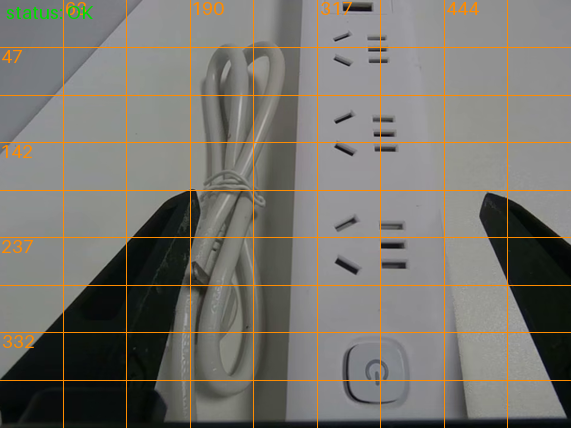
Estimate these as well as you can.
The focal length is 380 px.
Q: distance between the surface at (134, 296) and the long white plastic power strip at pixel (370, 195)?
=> 0.076 m
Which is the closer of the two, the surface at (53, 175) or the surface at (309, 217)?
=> The surface at (309, 217)
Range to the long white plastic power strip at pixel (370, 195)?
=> 0.124 m
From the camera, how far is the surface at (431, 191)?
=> 0.123 m
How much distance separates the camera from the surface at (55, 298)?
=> 0.155 m
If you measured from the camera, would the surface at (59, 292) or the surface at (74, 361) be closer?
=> The surface at (74, 361)
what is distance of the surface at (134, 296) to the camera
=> 0.081 m
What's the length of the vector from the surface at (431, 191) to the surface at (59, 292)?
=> 0.146 m
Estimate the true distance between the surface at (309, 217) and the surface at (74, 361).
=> 0.074 m
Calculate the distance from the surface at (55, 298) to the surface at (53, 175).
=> 0.056 m
